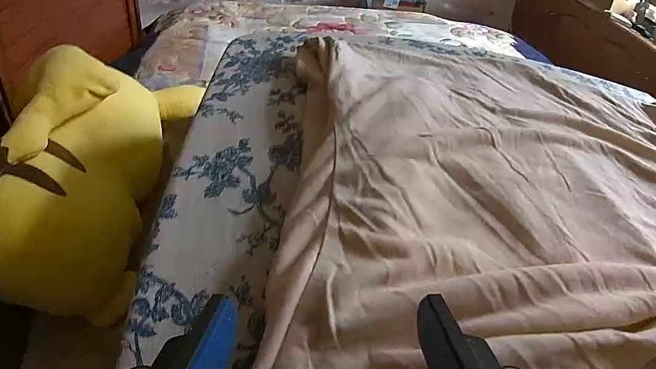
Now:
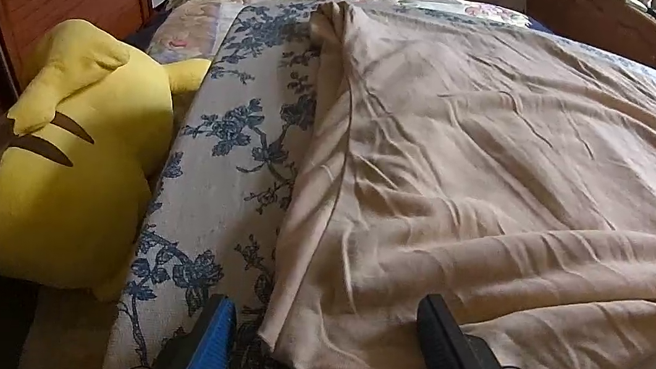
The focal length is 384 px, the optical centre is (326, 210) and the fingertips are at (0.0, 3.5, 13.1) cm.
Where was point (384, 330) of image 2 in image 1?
[366, 363]
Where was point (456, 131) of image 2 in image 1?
[435, 171]
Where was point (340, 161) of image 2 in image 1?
[324, 204]
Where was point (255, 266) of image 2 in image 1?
[247, 305]
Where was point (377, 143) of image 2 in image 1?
[359, 187]
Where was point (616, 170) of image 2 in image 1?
[592, 201]
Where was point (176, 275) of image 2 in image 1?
[175, 314]
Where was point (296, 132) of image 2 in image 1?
[284, 173]
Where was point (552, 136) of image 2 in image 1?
[530, 171]
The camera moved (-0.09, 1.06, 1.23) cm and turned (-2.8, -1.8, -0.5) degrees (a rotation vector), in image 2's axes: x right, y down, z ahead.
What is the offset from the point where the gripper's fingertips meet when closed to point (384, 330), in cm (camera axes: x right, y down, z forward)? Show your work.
In image 1: (366, 363)
Lens distortion: too large to triangulate
Depth ≈ 11.6 cm
Right of the camera ≈ 1.8 cm
Down from the camera ≈ 3.8 cm
Offset = (right, down, depth) - fingertips = (1.8, 3.8, 11.6) - (0.0, 3.5, 13.1) = (1.8, 0.3, -1.5) cm
Between the fingers? yes
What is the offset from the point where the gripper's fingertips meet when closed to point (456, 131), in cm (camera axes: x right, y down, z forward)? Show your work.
In image 1: (435, 171)
Lens distortion: too large to triangulate
Depth ≈ 18.8 cm
Right of the camera ≈ 6.7 cm
Down from the camera ≈ -4.1 cm
Offset = (right, down, depth) - fingertips = (6.7, -4.1, 18.8) - (0.0, 3.5, 13.1) = (6.7, -7.6, 5.7) cm
Between the fingers? no
